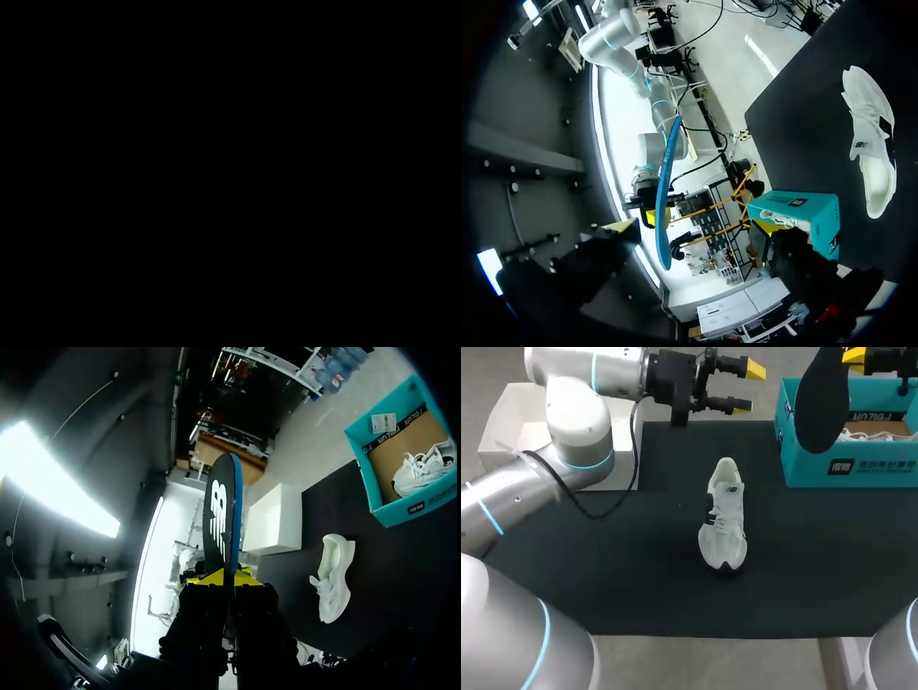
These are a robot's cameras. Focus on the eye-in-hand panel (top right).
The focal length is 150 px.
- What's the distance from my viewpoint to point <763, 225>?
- About 8.5 centimetres
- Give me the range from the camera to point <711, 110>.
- About 307.7 centimetres
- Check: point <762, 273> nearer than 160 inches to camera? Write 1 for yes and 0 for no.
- 1
